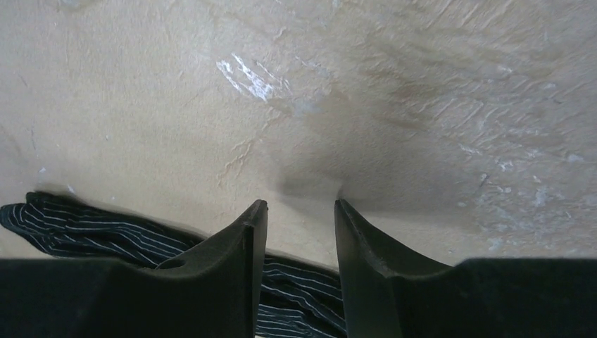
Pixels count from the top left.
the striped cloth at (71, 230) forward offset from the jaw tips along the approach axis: 2.5 cm
